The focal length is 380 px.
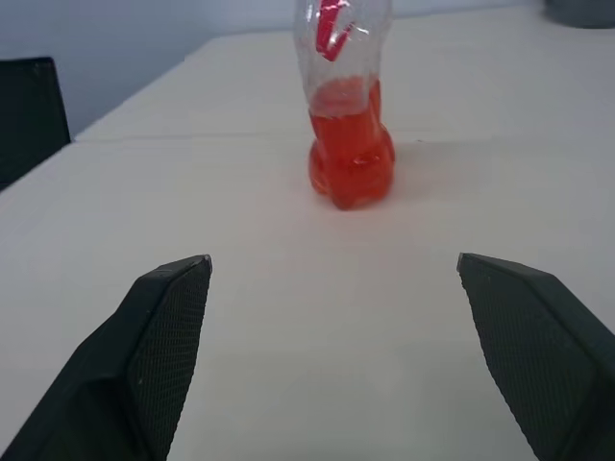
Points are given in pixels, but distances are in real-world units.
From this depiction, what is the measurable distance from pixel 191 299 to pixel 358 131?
0.164 m

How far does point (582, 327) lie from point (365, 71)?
0.179 metres

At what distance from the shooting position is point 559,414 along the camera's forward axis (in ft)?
0.208

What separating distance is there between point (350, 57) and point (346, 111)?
29 mm

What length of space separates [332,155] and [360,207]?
4.2 cm

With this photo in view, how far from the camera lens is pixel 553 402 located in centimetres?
6.5

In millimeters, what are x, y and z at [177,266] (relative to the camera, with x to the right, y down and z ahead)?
(-31, 8, 89)

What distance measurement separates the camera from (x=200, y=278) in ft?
0.315

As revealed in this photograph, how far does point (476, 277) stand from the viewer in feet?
0.309

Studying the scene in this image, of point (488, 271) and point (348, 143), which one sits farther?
point (348, 143)

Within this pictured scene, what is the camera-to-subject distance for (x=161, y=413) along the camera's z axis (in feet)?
0.221

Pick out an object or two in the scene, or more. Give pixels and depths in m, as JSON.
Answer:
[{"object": "bottle", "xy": [348, 114], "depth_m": 0.215}]

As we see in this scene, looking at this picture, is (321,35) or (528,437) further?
(321,35)

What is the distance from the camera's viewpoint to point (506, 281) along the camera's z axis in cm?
7.9

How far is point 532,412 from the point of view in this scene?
0.230 ft

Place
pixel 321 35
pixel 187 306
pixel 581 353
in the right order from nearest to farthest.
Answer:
pixel 581 353, pixel 187 306, pixel 321 35

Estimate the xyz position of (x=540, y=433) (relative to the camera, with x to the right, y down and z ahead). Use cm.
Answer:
(4.2, 3.6, 6.8)

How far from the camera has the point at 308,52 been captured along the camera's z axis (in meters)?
0.203
